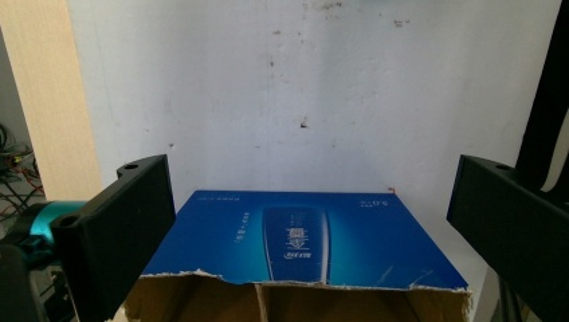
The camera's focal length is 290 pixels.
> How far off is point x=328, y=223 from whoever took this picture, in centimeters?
28.3 cm, roughly.
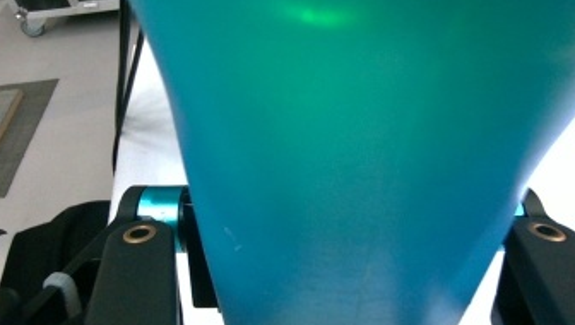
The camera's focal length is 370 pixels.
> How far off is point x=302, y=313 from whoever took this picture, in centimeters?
7.2 cm, roughly.
